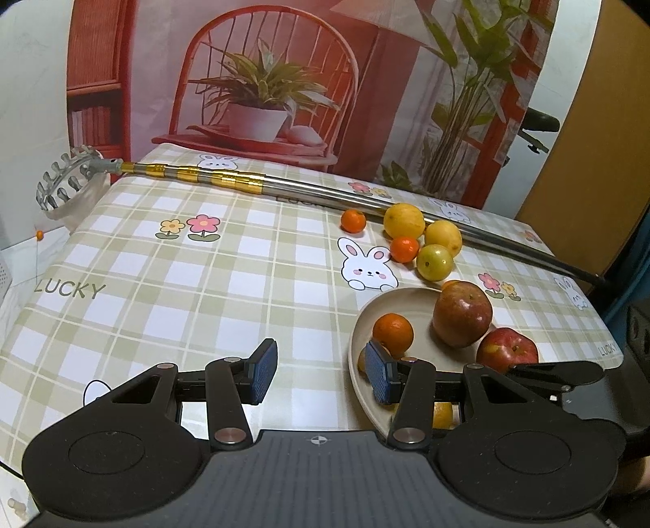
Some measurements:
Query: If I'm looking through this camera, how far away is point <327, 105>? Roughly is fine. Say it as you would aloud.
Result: sixty-one centimetres
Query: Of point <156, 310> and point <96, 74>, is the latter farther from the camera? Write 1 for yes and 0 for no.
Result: 1
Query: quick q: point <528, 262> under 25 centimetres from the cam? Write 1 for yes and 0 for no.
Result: 0
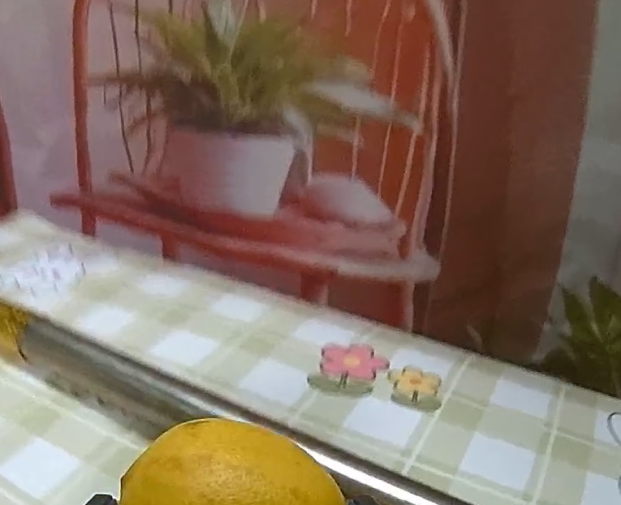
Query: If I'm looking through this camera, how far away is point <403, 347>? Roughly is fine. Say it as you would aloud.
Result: thirty-nine centimetres
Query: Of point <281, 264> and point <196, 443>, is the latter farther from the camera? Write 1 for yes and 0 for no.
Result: 0
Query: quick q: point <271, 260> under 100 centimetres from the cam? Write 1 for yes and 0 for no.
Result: 1
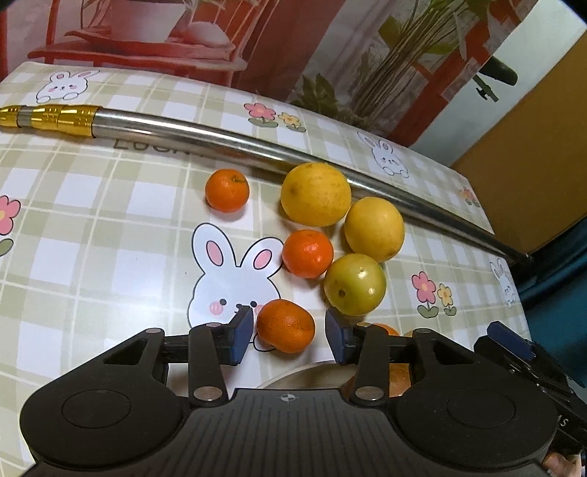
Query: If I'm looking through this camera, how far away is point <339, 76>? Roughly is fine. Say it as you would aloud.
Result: forty-seven centimetres
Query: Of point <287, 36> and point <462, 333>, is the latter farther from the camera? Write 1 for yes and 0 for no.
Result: 0
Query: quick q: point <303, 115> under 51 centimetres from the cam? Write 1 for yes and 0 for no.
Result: 1
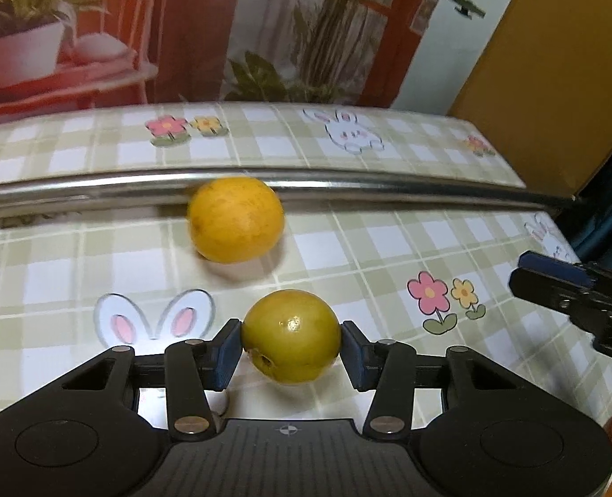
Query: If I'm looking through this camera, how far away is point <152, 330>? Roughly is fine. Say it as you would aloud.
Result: seventeen centimetres
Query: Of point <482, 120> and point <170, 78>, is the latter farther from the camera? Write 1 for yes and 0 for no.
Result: 0
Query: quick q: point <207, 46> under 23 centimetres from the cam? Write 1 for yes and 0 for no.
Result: 0
